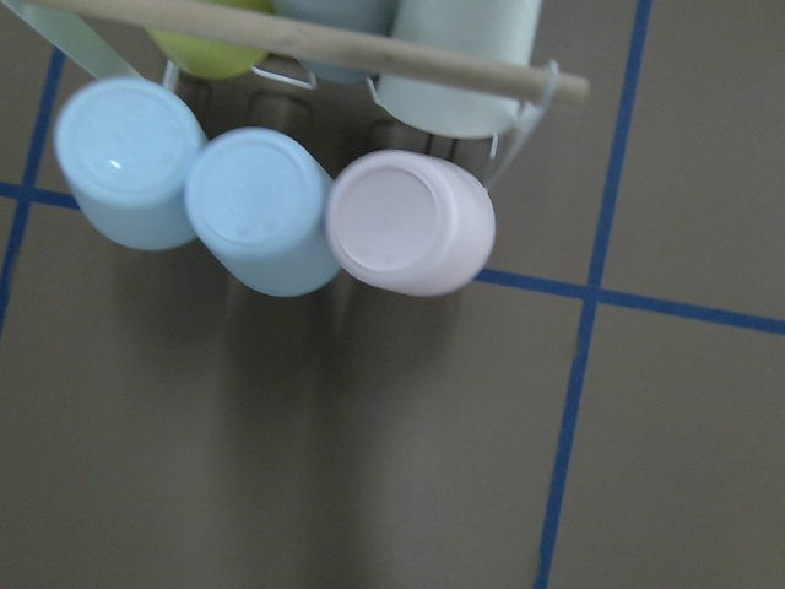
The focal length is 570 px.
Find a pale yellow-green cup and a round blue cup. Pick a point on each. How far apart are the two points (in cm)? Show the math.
Pale yellow-green cup: at (227, 58), depth ≈ 30.2 cm
Round blue cup: at (258, 189), depth ≈ 23.1 cm
Difference in the image plane ≈ 8.9 cm
Depth difference = 30.2 - 23.1 = 7.1 cm
Total distance = √(difference in the image plane² + depth difference²) = √(8.9² + 7.1²) = 11.4 cm
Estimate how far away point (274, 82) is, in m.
0.392
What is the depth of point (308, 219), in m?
0.234
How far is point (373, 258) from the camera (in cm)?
23.4
